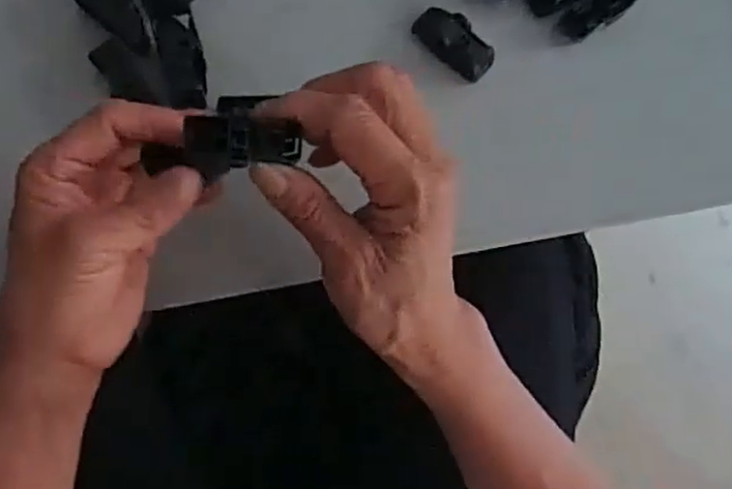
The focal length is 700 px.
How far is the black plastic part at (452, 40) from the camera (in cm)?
37.9
